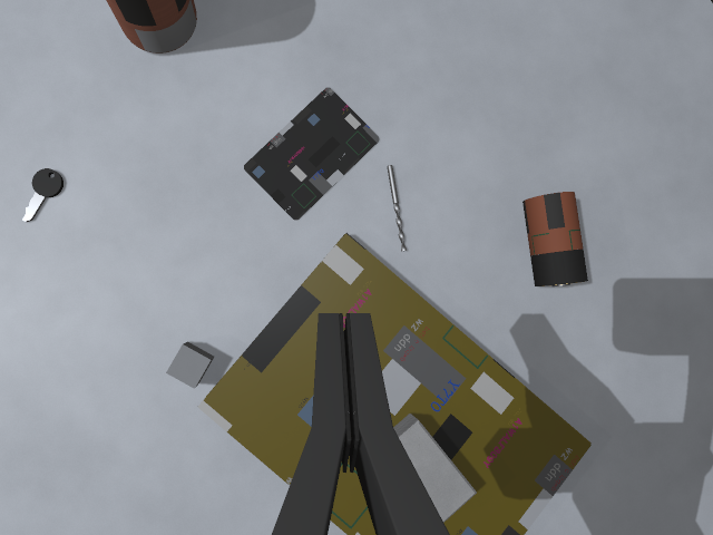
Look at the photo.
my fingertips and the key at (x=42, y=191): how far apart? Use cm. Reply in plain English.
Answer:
The separation between the fingertips and the key at (x=42, y=191) measures 28.7cm.
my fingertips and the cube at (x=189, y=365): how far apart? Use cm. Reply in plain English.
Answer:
The separation between the fingertips and the cube at (x=189, y=365) measures 21.2cm.
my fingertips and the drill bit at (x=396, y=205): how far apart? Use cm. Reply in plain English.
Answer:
The separation between the fingertips and the drill bit at (x=396, y=205) measures 23.9cm.
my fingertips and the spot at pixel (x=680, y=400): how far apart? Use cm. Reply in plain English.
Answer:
The separation between the fingertips and the spot at pixel (x=680, y=400) measures 35.9cm.
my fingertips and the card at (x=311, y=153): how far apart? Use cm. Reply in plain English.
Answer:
The separation between the fingertips and the card at (x=311, y=153) measures 24.5cm.
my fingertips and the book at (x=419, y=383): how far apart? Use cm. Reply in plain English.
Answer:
The separation between the fingertips and the book at (x=419, y=383) measures 22.5cm.
